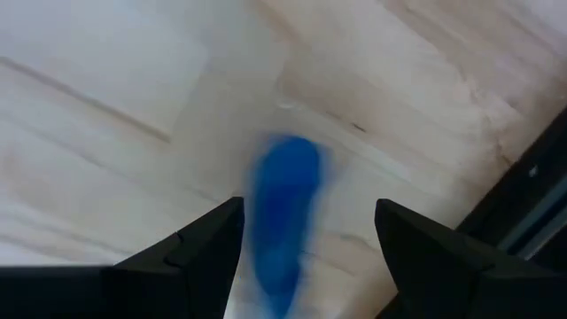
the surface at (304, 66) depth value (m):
0.108
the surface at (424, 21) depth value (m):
0.107
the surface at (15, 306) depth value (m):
0.036
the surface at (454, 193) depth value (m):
0.140
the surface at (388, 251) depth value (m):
0.095
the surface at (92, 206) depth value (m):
0.120
